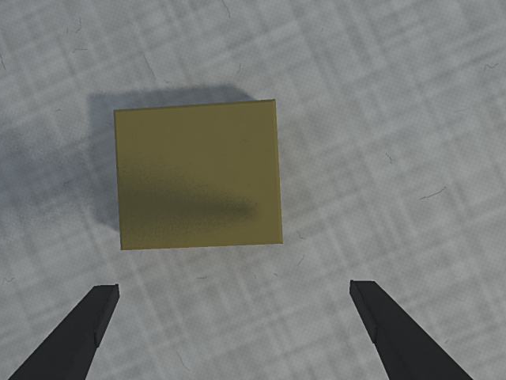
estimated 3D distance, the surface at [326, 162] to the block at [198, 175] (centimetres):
6.2
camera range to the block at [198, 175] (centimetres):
17.9
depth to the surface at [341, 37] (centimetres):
20.7
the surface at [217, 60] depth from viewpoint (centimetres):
20.9
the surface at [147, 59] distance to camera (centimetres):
20.9
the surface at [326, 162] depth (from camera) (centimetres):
20.8
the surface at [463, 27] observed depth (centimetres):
20.6
